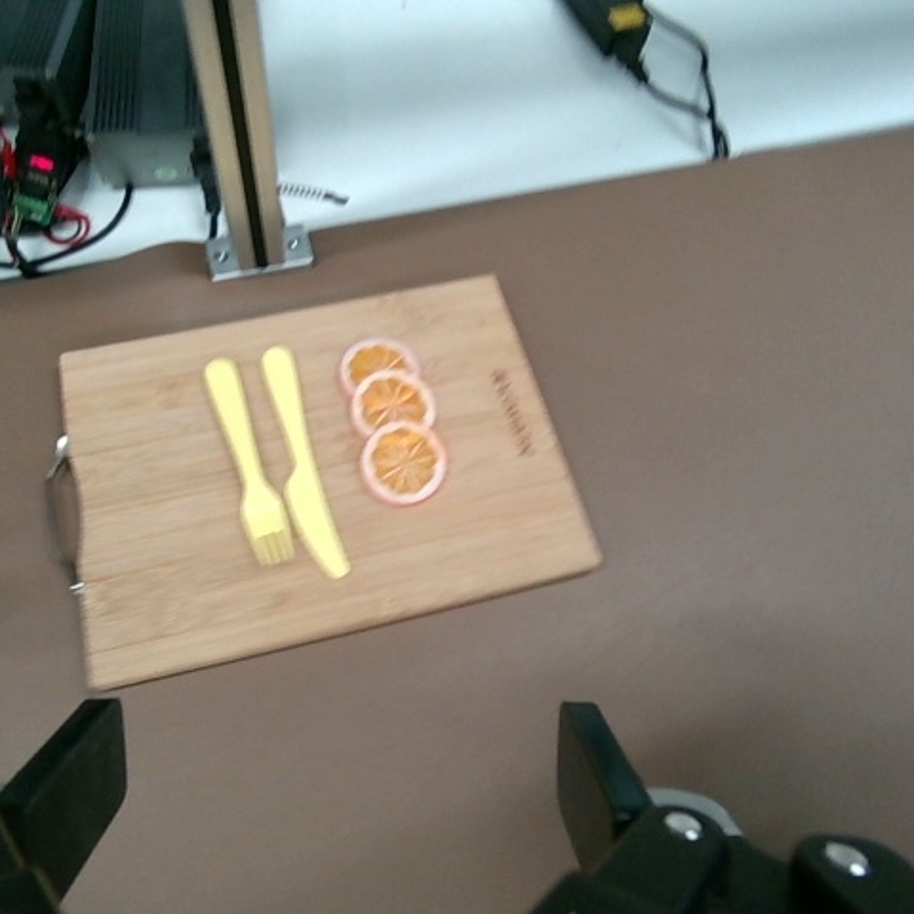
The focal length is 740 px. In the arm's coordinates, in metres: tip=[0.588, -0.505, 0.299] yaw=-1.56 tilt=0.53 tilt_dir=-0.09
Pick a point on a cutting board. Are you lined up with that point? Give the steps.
Cutting board: at (179, 598)
Spot straight below the gripper: (346, 785)
Gap right in the picture ≈ -0.105 m
Gap up in the picture ≈ 0.109 m
Picture right, in the arm's axes = (cos(yaw), sin(yaw)) = (cos(-1.56), sin(-1.56)) = (0.011, -1.000)
Picture up, in the arm's axes = (-sin(yaw), cos(yaw)) = (1.000, 0.011)
Move = gap right × picture right + gap up × picture up = -0.105 × (0.011, -1.000) + 0.109 × (1.000, 0.011) = (0.108, 0.106) m
New position = tip + move = (0.588, -0.505) + (0.108, 0.106) = (0.696, -0.399) m
Length of the move = √(0.108² + 0.106²) = 0.151 m
Lined up (within 0.02 m)? 0.151 ≥ 0.02, so no
